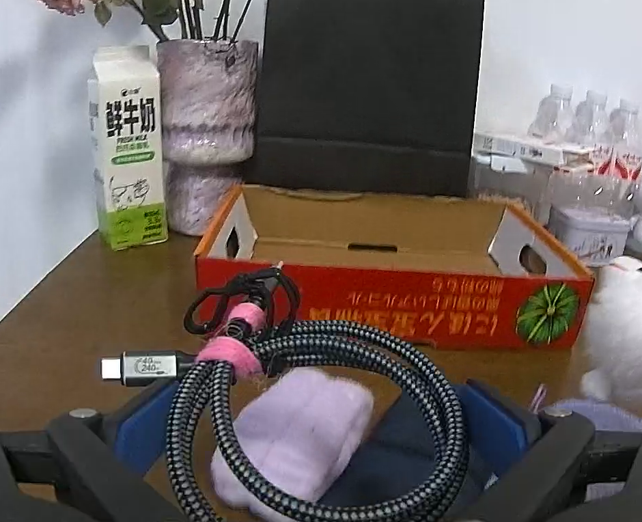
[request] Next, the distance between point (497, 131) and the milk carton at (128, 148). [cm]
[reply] 49.8
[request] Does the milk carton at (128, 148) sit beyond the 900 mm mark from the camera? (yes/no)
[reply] no
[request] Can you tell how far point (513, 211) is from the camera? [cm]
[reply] 57.4
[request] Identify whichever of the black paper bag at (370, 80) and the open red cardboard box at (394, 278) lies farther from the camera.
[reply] black paper bag
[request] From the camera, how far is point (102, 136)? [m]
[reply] 0.512
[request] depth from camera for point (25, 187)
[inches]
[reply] 28.0
